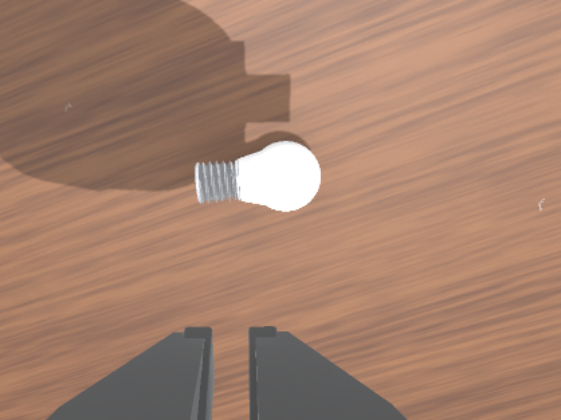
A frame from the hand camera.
Operator: how much do i slide the jaws over and up or down so they're lined up on the surface at column 277, row 122
Use a full sentence.
Robot: The gripper is lined up with the surface at column 277, row 122 once it moves 1.6 cm to the right and 0.1 cm up.
Operator: how far till the fingertips are even with the surface at column 277, row 122
Use a full sentence.
Robot: Along where the gripper points, the separation between its tips and the surface at column 277, row 122 is 14.5 cm.
Operator: Estimate how far the bulb at pixel column 263, row 177 sits to the left or right of the gripper tips. Use a full sentence.
Robot: Centering the tool tip on the bulb at pixel column 263, row 177 calls for a sideways translation of 1.0 cm to the right.
Operator: In gripper-forward terms, how far away is the bulb at pixel column 263, row 177 from the tips? Use a full sentence.
Robot: To be level with the bulb at pixel column 263, row 177, the gripper must still advance 12.2 cm.
Operator: Is the surface at column 534, row 348 less than 10 cm from the gripper's fingertips? (yes/no)
Robot: no
